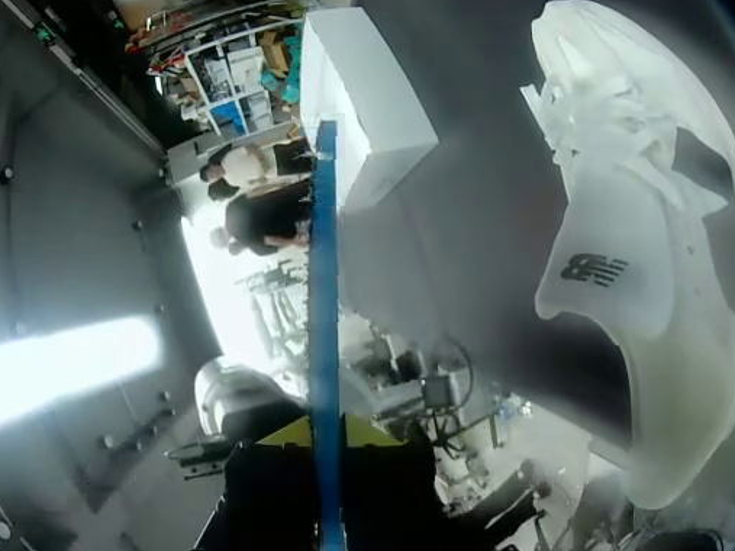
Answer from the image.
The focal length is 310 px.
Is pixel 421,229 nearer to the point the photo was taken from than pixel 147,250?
yes

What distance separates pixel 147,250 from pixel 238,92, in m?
2.61 metres

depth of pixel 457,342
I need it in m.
0.56 metres

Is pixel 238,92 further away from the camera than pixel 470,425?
yes

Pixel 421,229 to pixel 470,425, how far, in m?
1.86 metres

